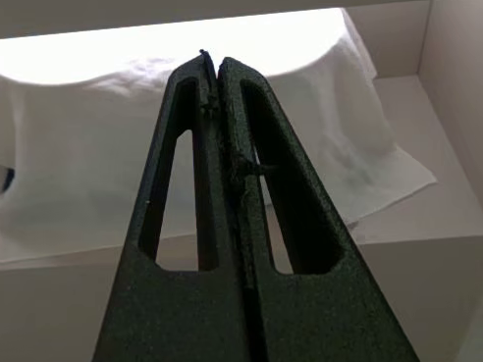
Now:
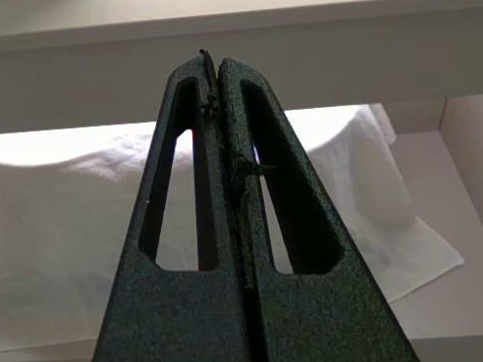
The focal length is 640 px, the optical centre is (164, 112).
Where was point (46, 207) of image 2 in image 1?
[68, 124]
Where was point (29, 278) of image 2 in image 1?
[51, 192]
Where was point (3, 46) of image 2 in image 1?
out of view
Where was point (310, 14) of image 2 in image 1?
out of view
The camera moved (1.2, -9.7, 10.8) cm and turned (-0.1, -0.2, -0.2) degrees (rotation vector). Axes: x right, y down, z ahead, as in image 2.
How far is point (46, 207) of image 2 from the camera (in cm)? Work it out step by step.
Match in image 1: (68, 124)
Lens distortion: small
With the camera's turn undone = (68, 124) rotated by (0.1, 0.2, 0.2) degrees = (70, 123)
Parallax in y = 123 - 207 = -84 px
Pixels from centre = 123 - 112 = 11 px
Depth = (focal length × move down - pixels from centre × move ahead) / parallax = (640 × (-9.7) - 11 × 10.8) / (-84) = (-6208 - 118.8) / (-84) = -6326.8 / (-84) = 75.3 cm
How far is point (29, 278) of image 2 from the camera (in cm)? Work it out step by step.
Match in image 1: (51, 192)
Lens distortion: small
With the camera's turn undone = (51, 192) rotated by (0.1, 0.2, 0.2) degrees = (53, 190)
Parallax in y = 190 - 278 = -88 px
Pixels from centre = 190 - 112 = 78 px
Depth = (focal length × move down - pixels from centre × move ahead) / parallax = (640 × (-9.7) - 78 × 10.8) / (-88) = (-6208 - 842.4) / (-88) = -7050.4 / (-88) = 80.1 cm
